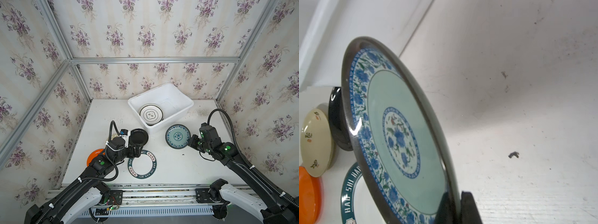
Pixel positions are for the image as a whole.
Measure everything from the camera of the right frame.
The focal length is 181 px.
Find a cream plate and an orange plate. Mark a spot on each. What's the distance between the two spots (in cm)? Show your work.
Cream plate: at (317, 139), depth ≈ 45.7 cm
Orange plate: at (303, 199), depth ≈ 46.9 cm
Gap in the image plane ≈ 15.6 cm
Depth gap = 46.9 - 45.7 = 1.2 cm
Total distance = √(gap in the image plane² + depth gap²) = √(15.6² + 1.2²) = 15.6 cm
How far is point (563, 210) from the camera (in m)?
0.196
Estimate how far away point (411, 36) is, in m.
0.300
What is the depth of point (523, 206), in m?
0.215
